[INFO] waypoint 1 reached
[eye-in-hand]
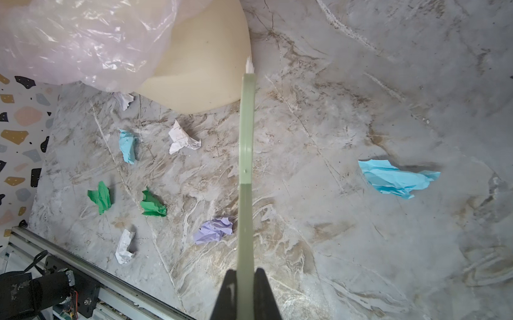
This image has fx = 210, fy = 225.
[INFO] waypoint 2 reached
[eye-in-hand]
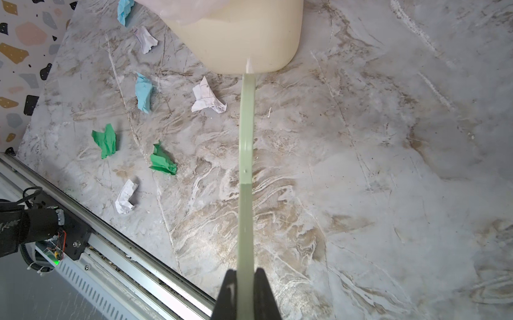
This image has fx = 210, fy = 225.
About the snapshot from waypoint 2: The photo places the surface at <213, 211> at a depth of three hundred sixty-one millimetres.
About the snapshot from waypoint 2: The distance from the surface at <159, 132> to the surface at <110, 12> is three hundred forty-six millimetres.
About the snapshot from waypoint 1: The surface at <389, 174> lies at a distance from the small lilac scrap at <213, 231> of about two hundred eighty-seven millimetres.
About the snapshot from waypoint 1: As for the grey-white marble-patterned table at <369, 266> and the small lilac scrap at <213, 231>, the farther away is the small lilac scrap.
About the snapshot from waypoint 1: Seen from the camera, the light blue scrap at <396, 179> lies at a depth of two hundred eighty-five millimetres.
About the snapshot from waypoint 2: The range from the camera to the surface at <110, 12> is four hundred ninety-nine millimetres.
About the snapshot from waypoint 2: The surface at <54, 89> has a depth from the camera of five hundred thirteen millimetres.
